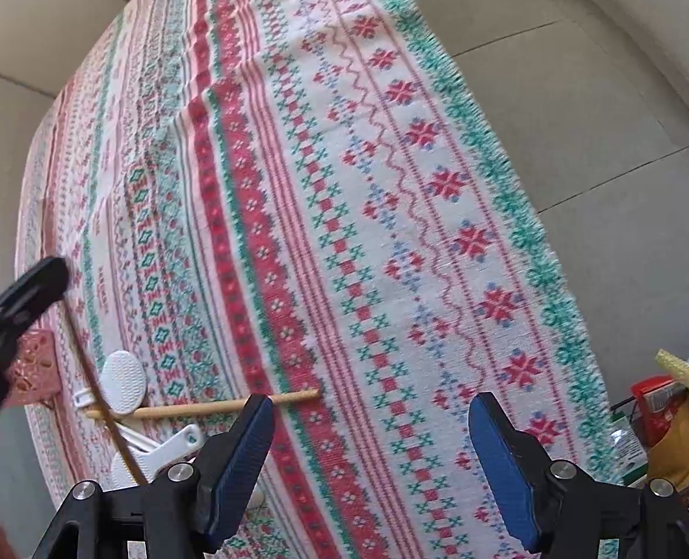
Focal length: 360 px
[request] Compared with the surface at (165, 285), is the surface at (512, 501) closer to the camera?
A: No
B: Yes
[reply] B: Yes
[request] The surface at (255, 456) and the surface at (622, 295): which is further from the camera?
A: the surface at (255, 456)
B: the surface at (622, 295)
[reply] B: the surface at (622, 295)
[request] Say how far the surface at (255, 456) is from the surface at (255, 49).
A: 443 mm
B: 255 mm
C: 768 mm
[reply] B: 255 mm
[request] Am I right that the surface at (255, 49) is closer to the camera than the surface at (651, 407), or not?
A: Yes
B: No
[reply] A: Yes
